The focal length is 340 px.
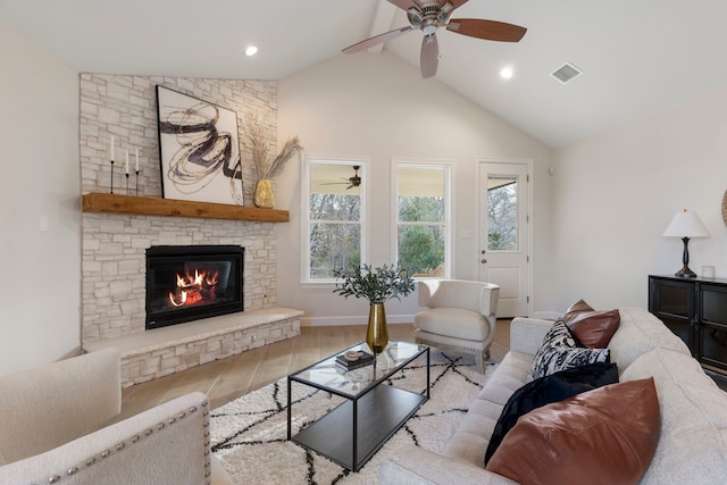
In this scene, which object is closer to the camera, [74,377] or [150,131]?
[74,377]

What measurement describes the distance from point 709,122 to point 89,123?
221 inches

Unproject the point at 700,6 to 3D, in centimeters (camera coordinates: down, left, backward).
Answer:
(-173, -247, -248)

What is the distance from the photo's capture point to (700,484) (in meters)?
0.66

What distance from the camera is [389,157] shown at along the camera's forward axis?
4.75 meters

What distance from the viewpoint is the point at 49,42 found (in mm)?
2609

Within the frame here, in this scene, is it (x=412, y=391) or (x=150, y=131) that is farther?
(x=150, y=131)

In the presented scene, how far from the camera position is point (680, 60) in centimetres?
294

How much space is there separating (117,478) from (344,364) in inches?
54.0

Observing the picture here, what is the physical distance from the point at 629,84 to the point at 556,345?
3.18 metres

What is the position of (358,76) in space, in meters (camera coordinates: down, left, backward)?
(-2.31, 0.07, -4.70)

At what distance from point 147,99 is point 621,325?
14.0 feet

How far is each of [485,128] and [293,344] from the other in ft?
13.1

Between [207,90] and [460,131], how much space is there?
3355 mm

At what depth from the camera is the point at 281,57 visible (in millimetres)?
4066

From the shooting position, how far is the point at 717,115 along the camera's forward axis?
304 centimetres

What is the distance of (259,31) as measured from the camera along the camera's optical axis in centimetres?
345

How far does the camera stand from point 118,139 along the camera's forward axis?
316 cm

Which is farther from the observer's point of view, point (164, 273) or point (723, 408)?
point (164, 273)

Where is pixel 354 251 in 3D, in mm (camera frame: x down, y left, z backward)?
(128, 120, -4754)

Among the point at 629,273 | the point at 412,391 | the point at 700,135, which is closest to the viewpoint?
the point at 412,391

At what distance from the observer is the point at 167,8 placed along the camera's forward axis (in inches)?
109

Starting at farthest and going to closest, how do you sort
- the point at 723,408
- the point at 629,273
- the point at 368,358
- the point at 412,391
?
the point at 629,273
the point at 412,391
the point at 368,358
the point at 723,408
